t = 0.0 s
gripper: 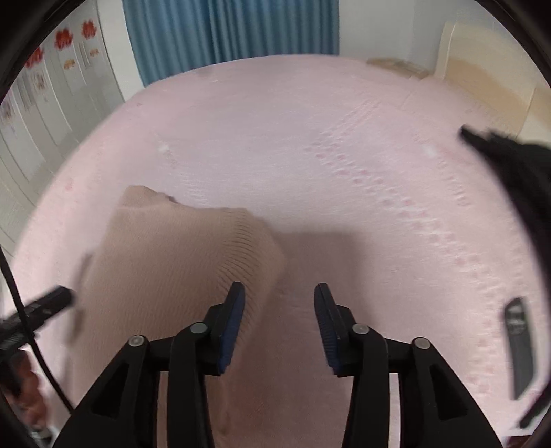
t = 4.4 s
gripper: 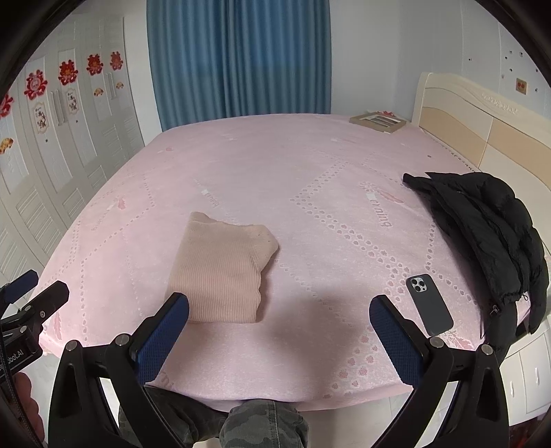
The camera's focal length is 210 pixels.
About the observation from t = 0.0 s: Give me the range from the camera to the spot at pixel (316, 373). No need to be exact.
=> 0.15 m.
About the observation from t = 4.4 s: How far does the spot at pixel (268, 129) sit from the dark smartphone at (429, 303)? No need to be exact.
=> 1.17 m.
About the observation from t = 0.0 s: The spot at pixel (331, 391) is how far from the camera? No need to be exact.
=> 0.14 m.
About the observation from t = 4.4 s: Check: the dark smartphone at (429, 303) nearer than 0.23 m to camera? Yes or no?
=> No.
